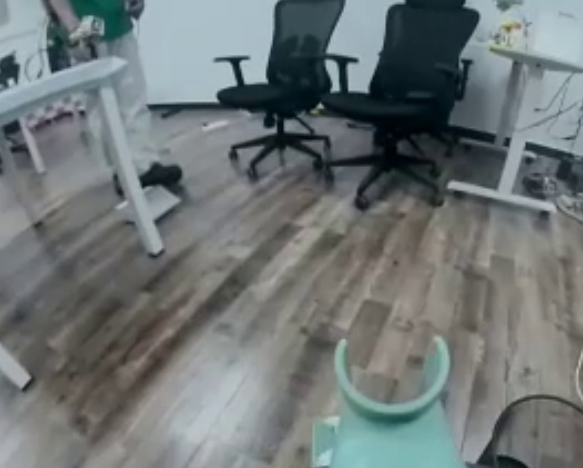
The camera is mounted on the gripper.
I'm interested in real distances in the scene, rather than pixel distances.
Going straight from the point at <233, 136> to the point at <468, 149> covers 1.8 m.
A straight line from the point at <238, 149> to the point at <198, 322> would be 1.6 m long.
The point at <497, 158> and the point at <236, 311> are 2.1 m apart.
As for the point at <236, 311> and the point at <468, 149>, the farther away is the point at <468, 149>.
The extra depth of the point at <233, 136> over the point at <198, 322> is 1.6 m.
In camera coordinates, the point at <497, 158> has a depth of 2.1 m.
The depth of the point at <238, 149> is 2.4 m.
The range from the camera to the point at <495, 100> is 2.2 m.
